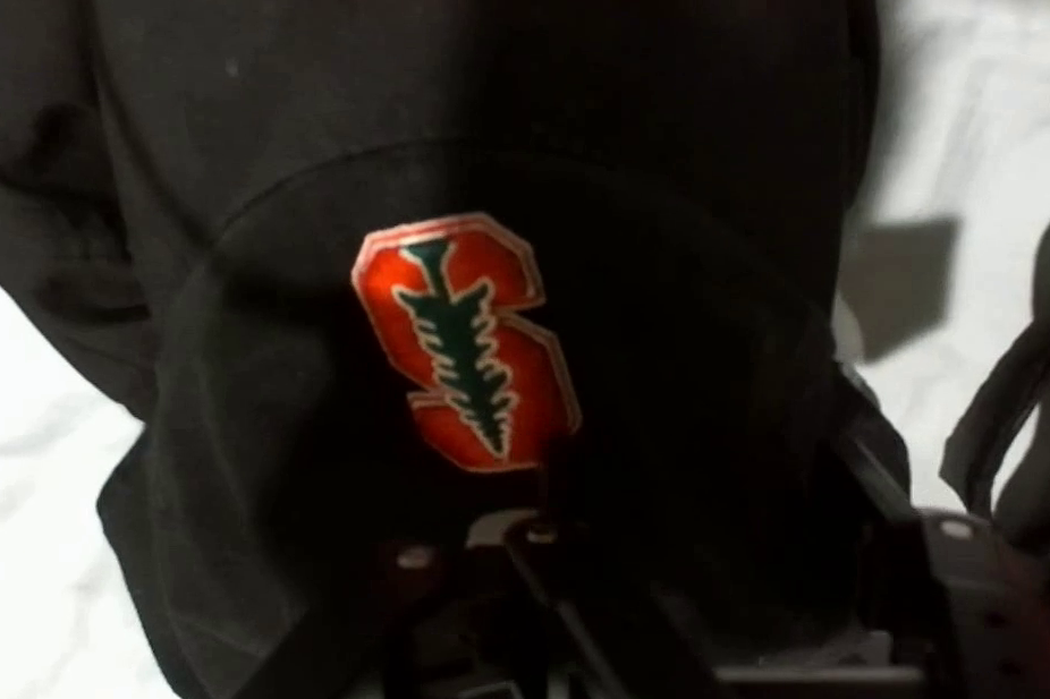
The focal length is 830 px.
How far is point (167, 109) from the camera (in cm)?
14.5
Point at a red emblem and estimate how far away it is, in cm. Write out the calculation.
Position in the image: (471, 340)
Endpoints: (429, 221), (503, 473)
Apparent span = √((503 − 429)² + (473 − 221)²) = 263 px
Real span ≈ 4.6 cm
Depth = focal length × real span / apparent span = 830 × 4.6 / 263 = 14.5 cm
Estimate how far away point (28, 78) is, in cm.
17.2
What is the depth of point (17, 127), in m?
0.175
